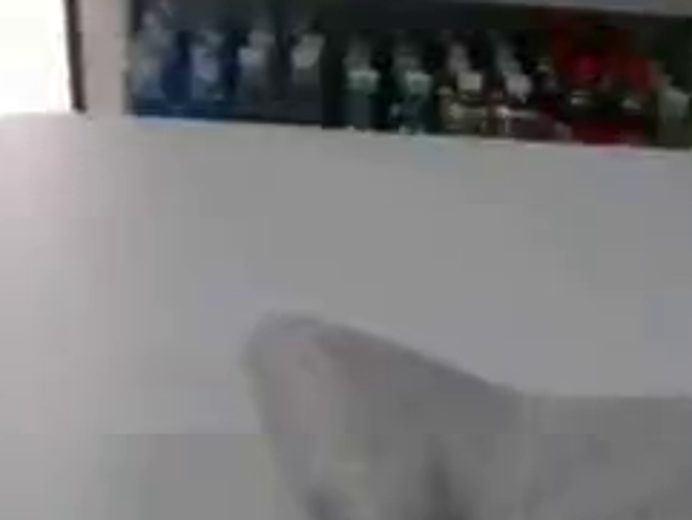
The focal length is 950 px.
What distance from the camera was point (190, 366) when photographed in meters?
0.332

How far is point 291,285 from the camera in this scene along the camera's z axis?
385 millimetres

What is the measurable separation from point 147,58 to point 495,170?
909mm

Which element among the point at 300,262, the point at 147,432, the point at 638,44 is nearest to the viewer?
the point at 147,432

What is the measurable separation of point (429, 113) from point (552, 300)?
97.5 centimetres

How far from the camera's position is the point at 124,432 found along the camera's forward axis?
0.297 metres

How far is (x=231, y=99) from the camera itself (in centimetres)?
130.3

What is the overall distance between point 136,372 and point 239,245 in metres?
0.100

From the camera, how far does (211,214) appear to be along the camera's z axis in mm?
435

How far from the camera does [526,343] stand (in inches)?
14.35

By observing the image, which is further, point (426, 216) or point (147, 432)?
point (426, 216)

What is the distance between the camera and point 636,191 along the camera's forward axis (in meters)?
0.497

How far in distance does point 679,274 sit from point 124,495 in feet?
0.880

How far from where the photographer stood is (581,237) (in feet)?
1.465

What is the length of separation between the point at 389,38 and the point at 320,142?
991 mm

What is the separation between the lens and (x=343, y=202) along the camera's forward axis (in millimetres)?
455

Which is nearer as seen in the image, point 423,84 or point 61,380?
point 61,380

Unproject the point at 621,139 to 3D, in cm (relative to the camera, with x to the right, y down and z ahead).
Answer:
(38.3, -16.6, 134.5)

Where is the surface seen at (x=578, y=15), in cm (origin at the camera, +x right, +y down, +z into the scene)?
(34.3, -35.9, 144.1)

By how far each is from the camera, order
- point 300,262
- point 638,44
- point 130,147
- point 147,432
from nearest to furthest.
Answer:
point 147,432
point 300,262
point 130,147
point 638,44

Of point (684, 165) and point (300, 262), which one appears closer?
point (300, 262)

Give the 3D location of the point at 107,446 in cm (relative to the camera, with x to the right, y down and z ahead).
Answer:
(-7.5, 5.8, 29.1)

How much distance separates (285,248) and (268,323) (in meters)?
0.069
